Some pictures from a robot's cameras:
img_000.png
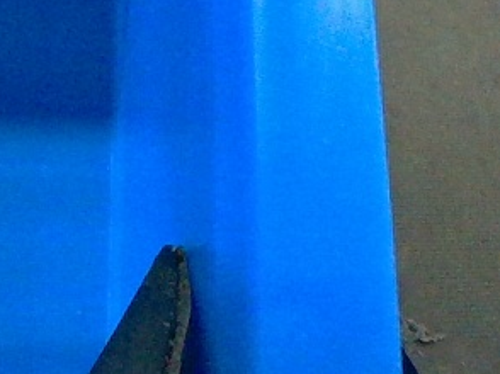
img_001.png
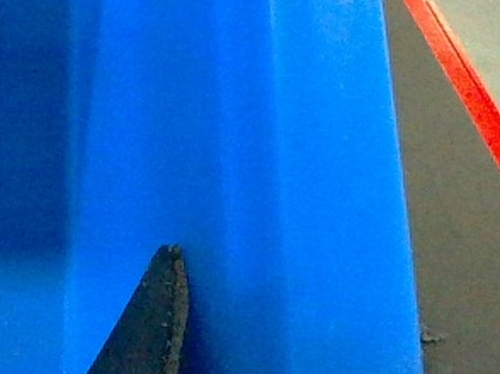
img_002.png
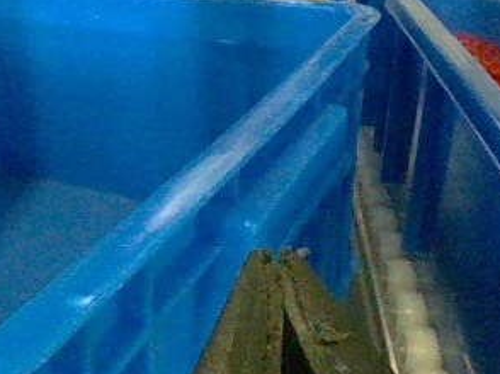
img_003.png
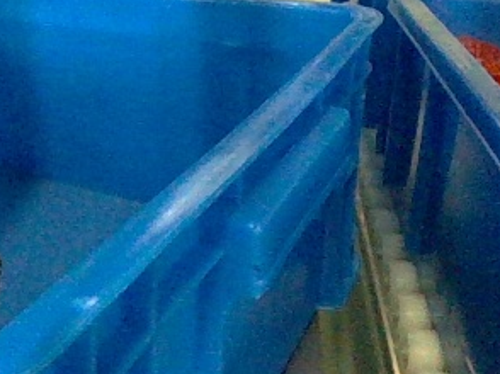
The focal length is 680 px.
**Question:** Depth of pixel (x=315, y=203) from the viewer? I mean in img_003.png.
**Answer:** It's 274 mm away.

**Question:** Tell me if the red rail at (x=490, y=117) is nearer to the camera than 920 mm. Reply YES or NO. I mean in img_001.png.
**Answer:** YES

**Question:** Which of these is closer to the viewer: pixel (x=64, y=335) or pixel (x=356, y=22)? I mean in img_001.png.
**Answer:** The closer one is pixel (x=356, y=22).

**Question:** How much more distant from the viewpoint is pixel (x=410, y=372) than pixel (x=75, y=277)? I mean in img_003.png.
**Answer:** Depth difference is 271 mm.

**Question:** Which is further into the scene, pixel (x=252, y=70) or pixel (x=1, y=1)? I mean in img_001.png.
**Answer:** Pixel (x=1, y=1).

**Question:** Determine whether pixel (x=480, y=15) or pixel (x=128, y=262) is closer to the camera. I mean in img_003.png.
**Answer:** Pixel (x=128, y=262) is nearer.

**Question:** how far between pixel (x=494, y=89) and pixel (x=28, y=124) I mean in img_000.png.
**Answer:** The distance is about 318 mm.

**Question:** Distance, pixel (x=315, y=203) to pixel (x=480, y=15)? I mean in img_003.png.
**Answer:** Best guess: 351 mm.

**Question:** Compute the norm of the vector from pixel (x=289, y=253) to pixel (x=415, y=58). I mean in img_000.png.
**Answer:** Best guess: 387 mm.

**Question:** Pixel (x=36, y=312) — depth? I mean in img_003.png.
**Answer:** It's about 151 mm away.

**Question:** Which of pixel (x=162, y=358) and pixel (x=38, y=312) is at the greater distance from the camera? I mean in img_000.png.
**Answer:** I'd go with pixel (x=38, y=312).

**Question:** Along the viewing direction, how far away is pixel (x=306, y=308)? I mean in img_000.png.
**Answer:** I'd estimate 71 mm.

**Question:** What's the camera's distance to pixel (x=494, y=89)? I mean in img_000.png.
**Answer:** About 435 mm.

